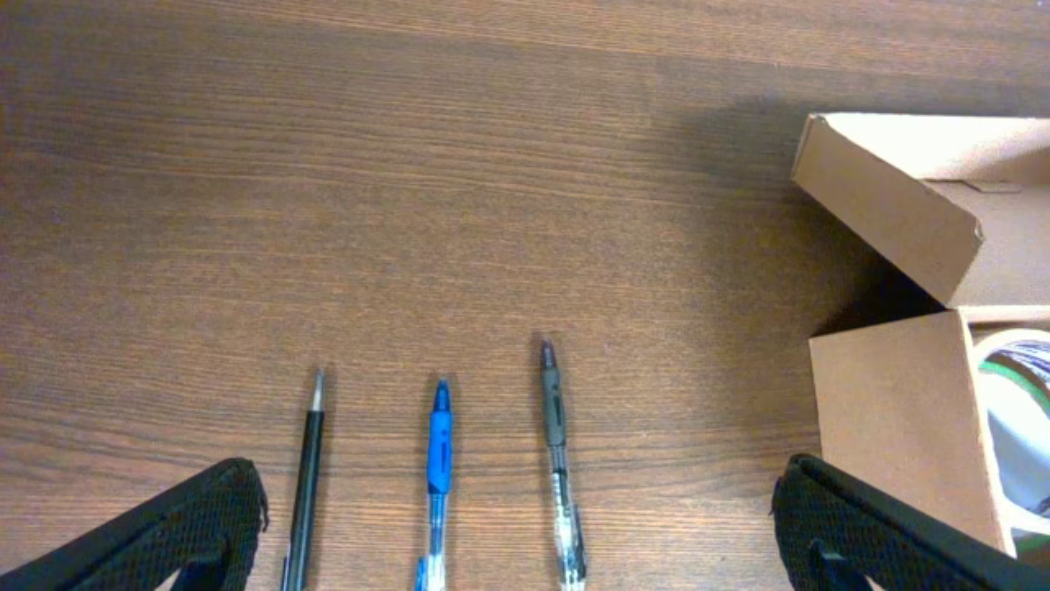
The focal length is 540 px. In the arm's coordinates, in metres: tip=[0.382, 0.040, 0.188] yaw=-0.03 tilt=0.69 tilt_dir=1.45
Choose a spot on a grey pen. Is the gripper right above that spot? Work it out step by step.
Grey pen: pixel (566, 511)
Where the gripper would land: (498, 442)
Gap right in the picture ≈ 0.036 m
Gap up in the picture ≈ -0.035 m
Picture right, in the arm's axes = (cos(yaw), sin(yaw)) = (cos(-0.03), sin(-0.03)) = (1.000, -0.030)
Picture up, in the arm's axes = (-sin(yaw), cos(yaw)) = (0.030, 1.000)
Move = gap right × picture right + gap up × picture up = 0.036 × (1.000, -0.030) + (-0.035) × (0.030, 1.000) = (0.035, -0.036) m
Goal = tip + move = (0.382, 0.040) + (0.035, -0.036) = (0.417, 0.004) m
Distance to move = √(0.035² + (-0.036)²) = 0.050 m
Lined up (within 0.02 m)? 0.050 ≥ 0.02, so no
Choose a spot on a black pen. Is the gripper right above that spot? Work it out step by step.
Black pen: pixel (297, 560)
Where the gripper would land: (498, 442)
Gap right in the picture ≈ -0.098 m
Gap up in the picture ≈ -0.058 m
Picture right, in the arm's axes = (cos(yaw), sin(yaw)) = (cos(-0.03), sin(-0.03)) = (1.000, -0.030)
Picture up, in the arm's axes = (-sin(yaw), cos(yaw)) = (0.030, 1.000)
Move = gap right × picture right + gap up × picture up = -0.098 × (1.000, -0.030) + (-0.058) × (0.030, 1.000) = (-0.100, -0.055) m
Goal = tip + move = (0.382, 0.040) + (-0.100, -0.055) = (0.282, -0.015) m
Distance to move = √((-0.100)² + (-0.055)²) = 0.114 m
Lined up (within 0.02 m)? 0.114 ≥ 0.02, so no
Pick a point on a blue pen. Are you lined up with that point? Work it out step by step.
Blue pen: pixel (438, 457)
Where the gripper would land: (498, 442)
Gap right in the picture ≈ -0.031 m
Gap up in the picture ≈ -0.007 m
Picture right, in the arm's axes = (cos(yaw), sin(yaw)) = (cos(-0.03), sin(-0.03)) = (1.000, -0.030)
Picture up, in the arm's axes = (-sin(yaw), cos(yaw)) = (0.030, 1.000)
Move = gap right × picture right + gap up × picture up = -0.031 × (1.000, -0.030) + (-0.007) × (0.030, 1.000) = (-0.031, -0.006) m
Goal = tip + move = (0.382, 0.040) + (-0.031, -0.006) = (0.351, 0.034) m
Distance to move = √((-0.031)² + (-0.006)²) = 0.032 m
Lined up (within 0.02 m)? 0.032 ≥ 0.02, so no
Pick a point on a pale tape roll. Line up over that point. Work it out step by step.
Pale tape roll: pixel (1001, 339)
Where the gripper would land: (498, 442)
Gap right in the picture ≈ 0.211 m
Gap up in the picture ≈ 0.046 m
Picture right, in the arm's axes = (cos(yaw), sin(yaw)) = (cos(-0.03), sin(-0.03)) = (1.000, -0.030)
Picture up, in the arm's axes = (-sin(yaw), cos(yaw)) = (0.030, 1.000)
Move = gap right × picture right + gap up × picture up = 0.211 × (1.000, -0.030) + 0.046 × (0.030, 1.000) = (0.212, 0.040) m
Goal = tip + move = (0.382, 0.040) + (0.212, 0.040) = (0.594, 0.080) m
Distance to move = √(0.212² + 0.040²) = 0.216 m
Lined up before the move (within 0.02 m)? 0.216 ≥ 0.02, so no
